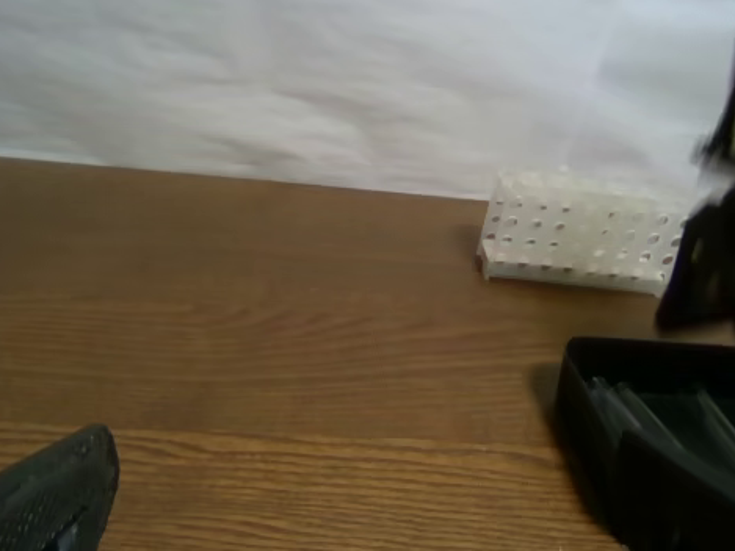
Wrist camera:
The along-axis distance from the fingertips to the rack at (583, 240) works out to 36.6 cm.
Along the tool axis, the tray at (716, 443) sits beyond the tool tip by 18.3 cm.
The tray at (716, 443) lies to the gripper's right.
